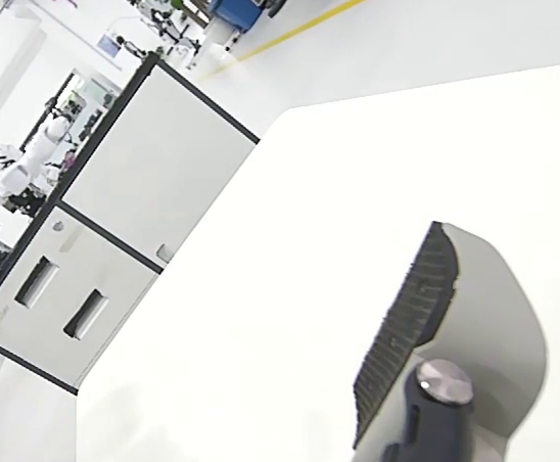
Prompt: In terms of depth, which comes first from the camera: pixel column 113, row 292 or pixel column 334, row 314?
(a) pixel column 334, row 314
(b) pixel column 113, row 292
Response: (a)

Prompt: Please determine whether pixel column 5, row 39 is closer to the camera than pixel column 376, row 138.
(a) Yes
(b) No
Response: (b)

Prompt: Does pixel column 469, row 403 lie farther from the camera than pixel column 448, row 159?
(a) Yes
(b) No
Response: (b)

Prompt: how far away is pixel column 16, row 347 from the camera in this shot
(a) 0.99 m
(b) 1.61 m
Response: (a)

Prompt: what is distance between pixel column 469, row 403 and pixel column 113, row 292
(a) 3.45 m
(b) 1.90 m
(c) 1.04 m
Response: (c)

Prompt: What distance is there between pixel column 376, row 138 and pixel column 5, row 39?
(a) 2.83 m
(b) 5.54 m
(c) 10.87 m
Response: (b)

